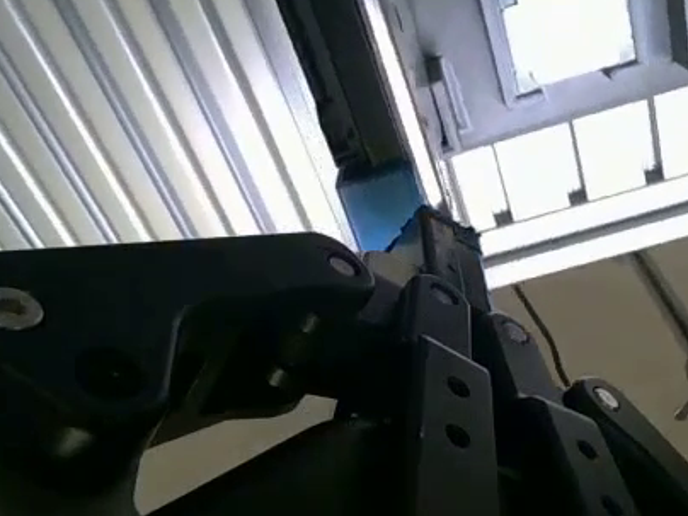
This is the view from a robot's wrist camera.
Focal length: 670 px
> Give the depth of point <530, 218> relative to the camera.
0.346 m
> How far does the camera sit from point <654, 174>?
0.330 m
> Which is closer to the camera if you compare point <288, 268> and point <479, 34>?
Point <288, 268>
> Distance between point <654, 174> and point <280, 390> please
0.290 m
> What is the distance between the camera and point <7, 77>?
0.332 m
